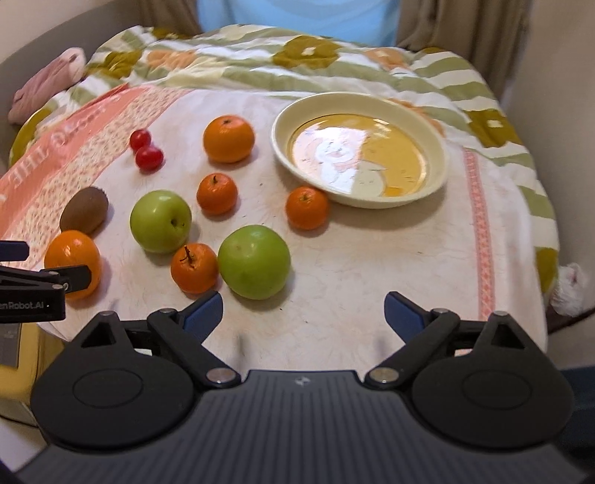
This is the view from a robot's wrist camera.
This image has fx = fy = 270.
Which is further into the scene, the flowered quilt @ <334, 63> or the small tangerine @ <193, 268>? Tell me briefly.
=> Farther: the flowered quilt
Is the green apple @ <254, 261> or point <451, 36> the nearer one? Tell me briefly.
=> Looks like the green apple @ <254, 261>.
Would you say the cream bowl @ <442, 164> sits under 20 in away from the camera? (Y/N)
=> Y
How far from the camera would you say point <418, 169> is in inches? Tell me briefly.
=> 11.3 in, roughly.
